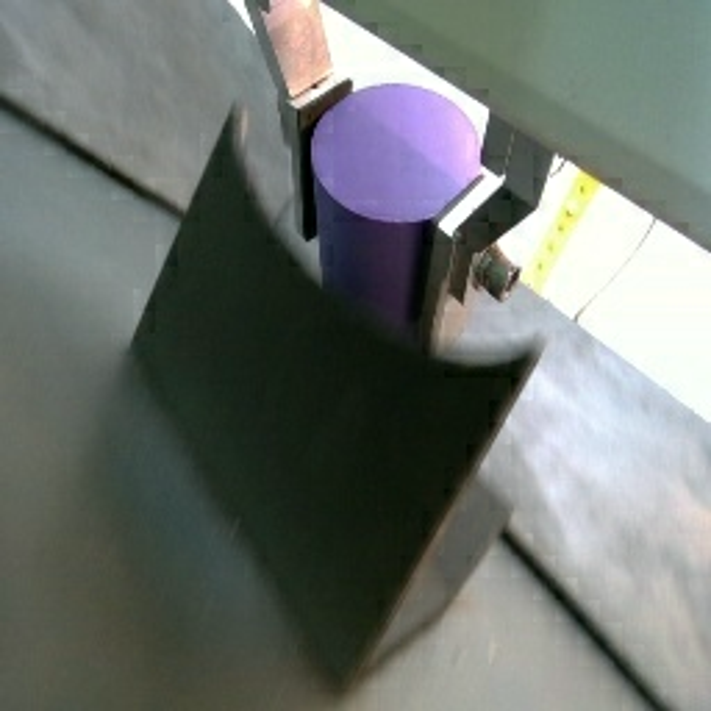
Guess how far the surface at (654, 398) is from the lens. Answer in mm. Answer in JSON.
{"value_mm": 364}
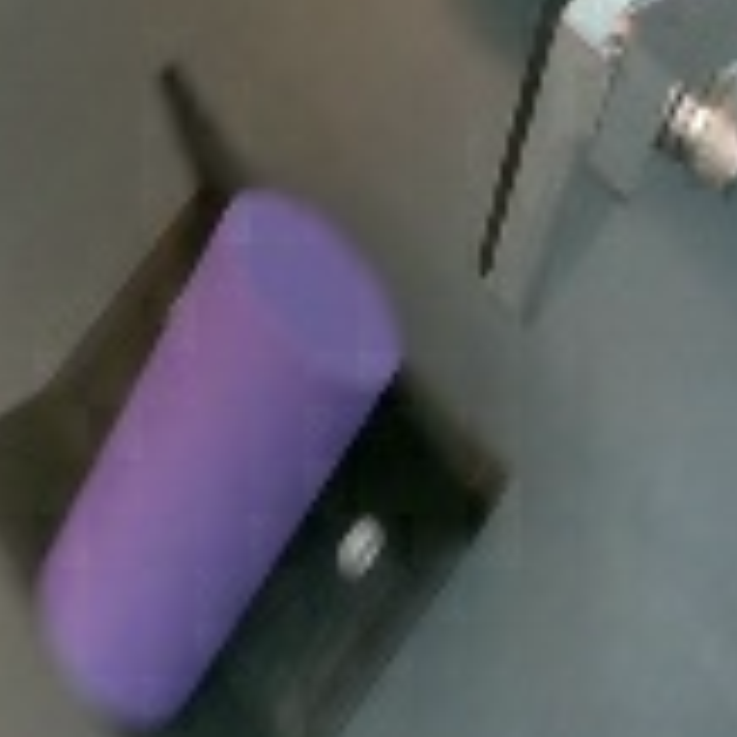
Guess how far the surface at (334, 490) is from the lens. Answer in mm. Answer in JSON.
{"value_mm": 324}
